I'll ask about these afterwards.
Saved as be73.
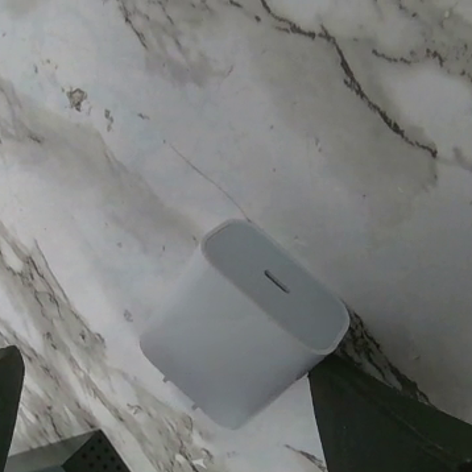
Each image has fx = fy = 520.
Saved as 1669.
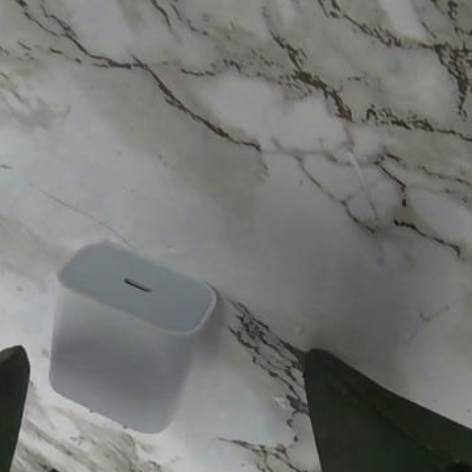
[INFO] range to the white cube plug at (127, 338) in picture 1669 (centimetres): 13.9
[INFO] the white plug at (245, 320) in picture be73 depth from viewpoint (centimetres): 12.5
